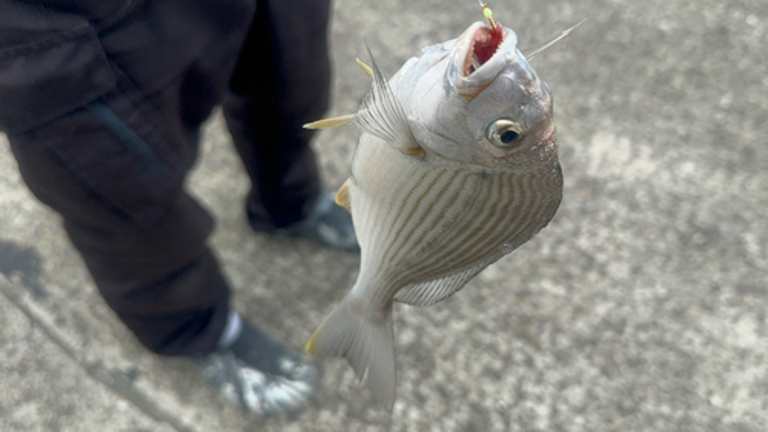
(1) Tell me how far into the scene the shoe @ [260, 374] sits, measured from the camera. Give it in centimetres. Just the number.
Solution: 140
